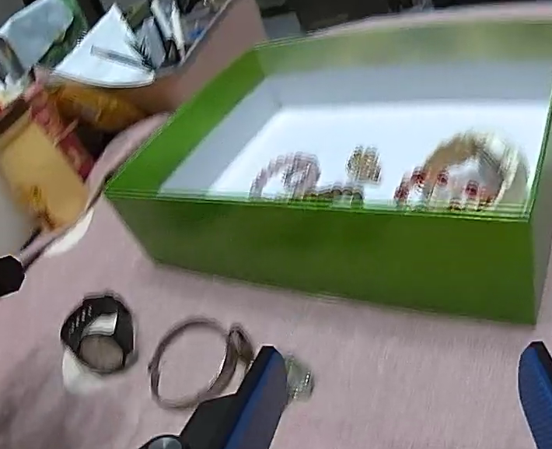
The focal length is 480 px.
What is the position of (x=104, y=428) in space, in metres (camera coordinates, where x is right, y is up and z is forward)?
(-0.111, -0.120, 0.262)

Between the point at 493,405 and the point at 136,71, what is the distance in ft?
1.631

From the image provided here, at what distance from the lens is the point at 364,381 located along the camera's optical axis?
0.708ft

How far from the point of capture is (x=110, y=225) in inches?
17.24

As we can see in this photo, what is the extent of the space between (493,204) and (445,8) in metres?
1.794

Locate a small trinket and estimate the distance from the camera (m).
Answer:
[300,380], 0.226 m

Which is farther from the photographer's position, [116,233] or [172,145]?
[116,233]

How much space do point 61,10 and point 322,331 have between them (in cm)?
68.3

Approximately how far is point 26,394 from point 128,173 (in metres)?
0.183

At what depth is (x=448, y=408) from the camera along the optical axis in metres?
0.187

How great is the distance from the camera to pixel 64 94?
0.518 m

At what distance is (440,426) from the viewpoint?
18.3 cm

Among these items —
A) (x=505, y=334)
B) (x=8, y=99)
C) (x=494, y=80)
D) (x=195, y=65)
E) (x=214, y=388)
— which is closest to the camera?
(x=505, y=334)

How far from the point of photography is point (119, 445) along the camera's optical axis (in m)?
0.248

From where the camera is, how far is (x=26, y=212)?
50.8 cm

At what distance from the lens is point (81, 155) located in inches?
21.95

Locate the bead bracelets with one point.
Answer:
(404, 189)

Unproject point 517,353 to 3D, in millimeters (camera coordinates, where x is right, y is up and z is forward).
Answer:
(106, -59, 190)
